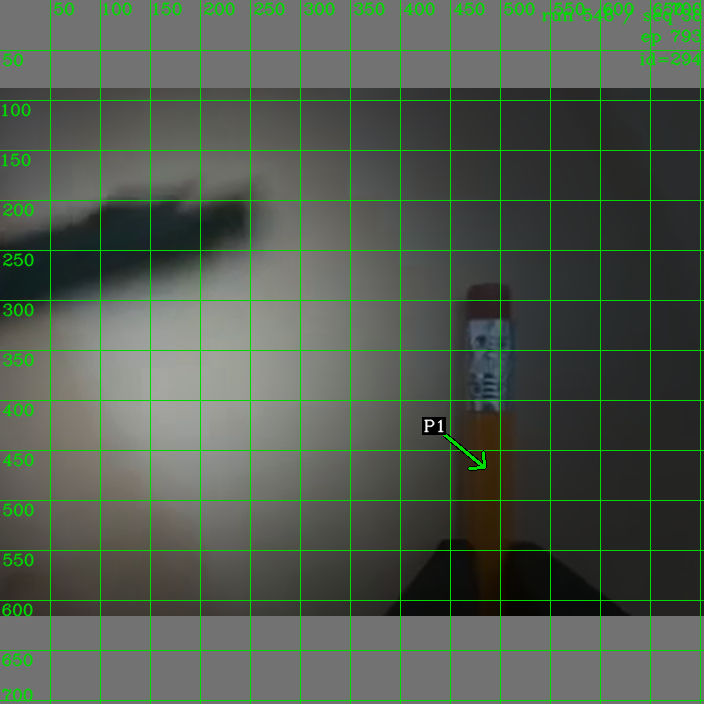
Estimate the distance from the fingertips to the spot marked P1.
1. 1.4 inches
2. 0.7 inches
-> 2
